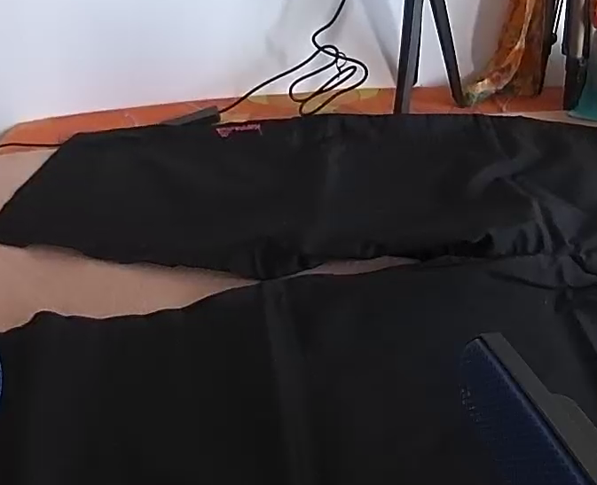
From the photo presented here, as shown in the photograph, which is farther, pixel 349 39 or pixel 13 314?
pixel 349 39

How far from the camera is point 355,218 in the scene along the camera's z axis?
39.9cm

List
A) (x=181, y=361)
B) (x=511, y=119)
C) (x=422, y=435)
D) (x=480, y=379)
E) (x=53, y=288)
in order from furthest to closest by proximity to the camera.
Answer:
(x=511, y=119) > (x=53, y=288) > (x=181, y=361) > (x=422, y=435) > (x=480, y=379)

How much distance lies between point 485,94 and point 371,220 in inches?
10.84

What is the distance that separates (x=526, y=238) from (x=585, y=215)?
0.106m

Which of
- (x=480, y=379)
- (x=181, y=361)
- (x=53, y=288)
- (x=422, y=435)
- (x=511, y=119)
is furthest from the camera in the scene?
(x=511, y=119)

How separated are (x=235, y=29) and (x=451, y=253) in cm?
36.2

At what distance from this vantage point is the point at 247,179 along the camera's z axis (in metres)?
0.460

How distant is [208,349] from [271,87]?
0.385m

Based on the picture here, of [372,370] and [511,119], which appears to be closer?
[372,370]

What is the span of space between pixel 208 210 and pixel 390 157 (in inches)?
6.47

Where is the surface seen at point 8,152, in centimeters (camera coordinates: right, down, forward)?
(-31.8, -9.5, 54.5)

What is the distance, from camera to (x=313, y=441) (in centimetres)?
24.8

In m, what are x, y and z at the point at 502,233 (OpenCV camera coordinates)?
(0.135, -0.004, 0.350)

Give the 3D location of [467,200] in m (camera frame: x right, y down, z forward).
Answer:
(0.128, -0.030, 0.408)

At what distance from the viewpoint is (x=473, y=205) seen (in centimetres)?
39.9

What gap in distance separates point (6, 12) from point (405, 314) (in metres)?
0.546

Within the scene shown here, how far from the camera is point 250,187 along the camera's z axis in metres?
0.448

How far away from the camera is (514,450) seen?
0.090 meters

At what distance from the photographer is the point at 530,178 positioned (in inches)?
17.17

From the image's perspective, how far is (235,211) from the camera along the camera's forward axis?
42.2 centimetres

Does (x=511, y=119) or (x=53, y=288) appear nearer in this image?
(x=53, y=288)

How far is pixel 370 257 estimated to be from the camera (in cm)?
36.3
